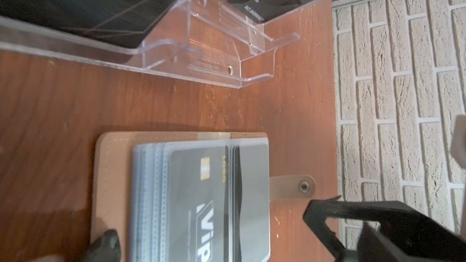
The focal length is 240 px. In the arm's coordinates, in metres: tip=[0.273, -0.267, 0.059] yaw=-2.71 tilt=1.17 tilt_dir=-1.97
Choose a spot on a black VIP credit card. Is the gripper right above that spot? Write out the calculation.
Black VIP credit card: pixel (196, 213)
Going straight down, the gripper lands at: (167, 227)
Offset right in the picture ≈ 0.020 m
Offset up in the picture ≈ 0.002 m
Picture right, in the arm's axes = (cos(yaw), sin(yaw)) = (cos(-2.71), sin(-2.71)) = (-0.908, -0.418)
Picture up, in the arm's axes = (-sin(yaw), cos(yaw)) = (0.418, -0.908)
Move = offset right × picture right + offset up × picture up = 0.020 × (-0.908, -0.418) + 0.002 × (0.418, -0.908) = (-0.017, -0.010) m
Goal = tip + move = (0.273, -0.267) + (-0.017, -0.010) = (0.256, -0.277) m
Distance to move = √((-0.017)² + (-0.010)²) = 0.01972 m
Lined up (within 0.02 m)? 0.01972 < 0.02, so yes
